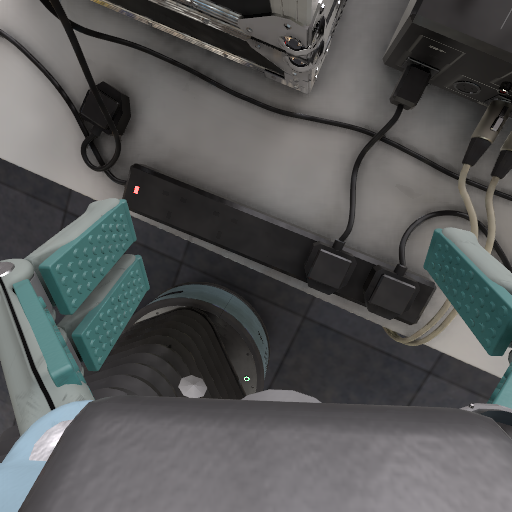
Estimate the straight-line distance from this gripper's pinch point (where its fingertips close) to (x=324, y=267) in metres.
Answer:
0.20

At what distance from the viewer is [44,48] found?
373mm

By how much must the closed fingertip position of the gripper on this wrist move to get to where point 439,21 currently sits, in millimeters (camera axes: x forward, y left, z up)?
(99, -125, 169)

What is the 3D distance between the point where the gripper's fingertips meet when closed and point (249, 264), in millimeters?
263

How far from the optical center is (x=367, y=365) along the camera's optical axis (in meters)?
1.18

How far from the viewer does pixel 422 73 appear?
28.7 cm

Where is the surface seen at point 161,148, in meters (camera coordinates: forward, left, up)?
(0.379, 0.114, 0.129)

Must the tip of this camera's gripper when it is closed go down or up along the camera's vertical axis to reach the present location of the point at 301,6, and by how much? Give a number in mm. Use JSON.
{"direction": "up", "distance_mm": 140}

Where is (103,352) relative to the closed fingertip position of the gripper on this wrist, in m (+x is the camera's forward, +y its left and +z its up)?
(-0.021, 0.064, -0.038)

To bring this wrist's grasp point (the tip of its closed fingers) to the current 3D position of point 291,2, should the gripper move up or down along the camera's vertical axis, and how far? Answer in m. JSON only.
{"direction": "up", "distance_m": 0.142}

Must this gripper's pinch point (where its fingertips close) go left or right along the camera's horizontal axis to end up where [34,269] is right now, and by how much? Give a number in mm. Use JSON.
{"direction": "left", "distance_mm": 73}

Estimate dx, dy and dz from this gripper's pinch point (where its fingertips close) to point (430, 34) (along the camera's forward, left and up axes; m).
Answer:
(0.109, -0.124, 0.166)

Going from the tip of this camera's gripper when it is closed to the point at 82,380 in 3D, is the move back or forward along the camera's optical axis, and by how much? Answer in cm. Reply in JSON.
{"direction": "back", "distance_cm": 7.1}

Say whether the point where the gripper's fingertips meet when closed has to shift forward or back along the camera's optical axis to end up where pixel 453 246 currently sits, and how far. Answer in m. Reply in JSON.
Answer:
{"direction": "back", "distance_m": 0.021}

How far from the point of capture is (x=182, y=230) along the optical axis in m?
0.37

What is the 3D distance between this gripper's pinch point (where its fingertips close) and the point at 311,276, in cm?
20.5

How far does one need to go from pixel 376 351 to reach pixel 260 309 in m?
0.45

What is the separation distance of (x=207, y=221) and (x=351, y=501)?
351 mm

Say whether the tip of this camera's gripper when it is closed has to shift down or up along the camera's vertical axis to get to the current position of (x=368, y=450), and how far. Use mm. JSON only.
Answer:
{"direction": "down", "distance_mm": 16}

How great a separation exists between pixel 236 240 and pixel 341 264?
0.12 meters
